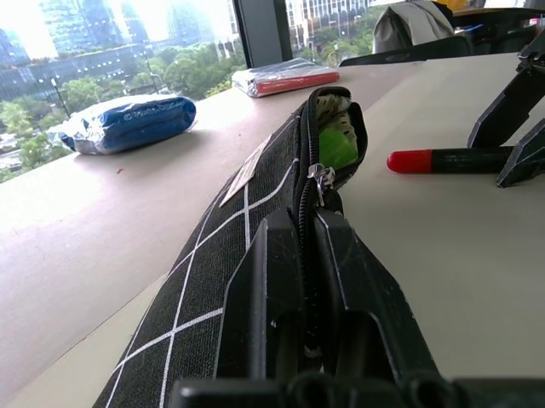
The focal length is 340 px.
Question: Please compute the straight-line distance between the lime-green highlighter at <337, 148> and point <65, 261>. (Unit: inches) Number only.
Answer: 8.6

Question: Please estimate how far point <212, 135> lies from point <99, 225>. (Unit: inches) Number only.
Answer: 8.4

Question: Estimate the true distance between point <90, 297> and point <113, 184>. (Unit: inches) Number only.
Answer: 7.7

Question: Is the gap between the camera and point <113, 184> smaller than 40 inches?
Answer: Yes

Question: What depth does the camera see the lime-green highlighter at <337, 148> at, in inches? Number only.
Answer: 6.2

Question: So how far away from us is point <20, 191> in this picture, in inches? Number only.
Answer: 16.1

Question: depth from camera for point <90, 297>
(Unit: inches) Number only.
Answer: 8.1

